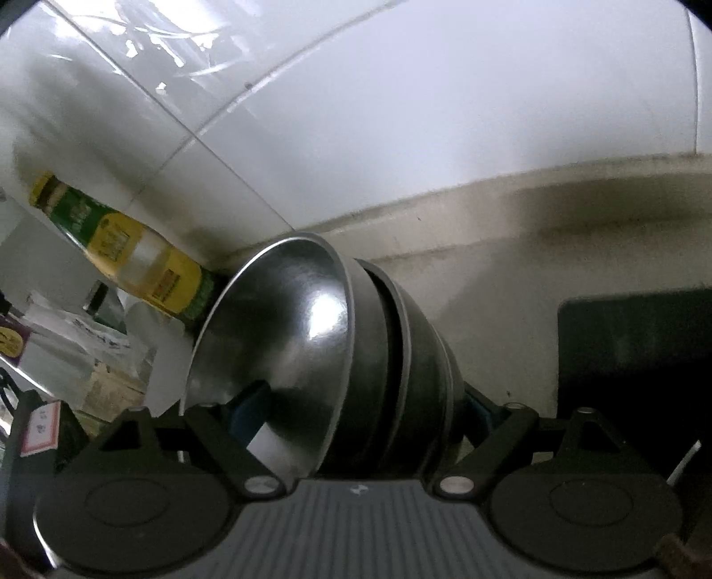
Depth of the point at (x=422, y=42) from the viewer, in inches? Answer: 4.7 inches.
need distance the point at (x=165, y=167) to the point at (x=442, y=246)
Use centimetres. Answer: 24.0 centimetres.
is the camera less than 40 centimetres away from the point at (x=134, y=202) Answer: Yes.
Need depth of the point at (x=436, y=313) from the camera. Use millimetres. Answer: 213 millimetres.
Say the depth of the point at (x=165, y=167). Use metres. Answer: 0.233 metres.
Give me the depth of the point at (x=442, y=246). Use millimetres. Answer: 235 millimetres.
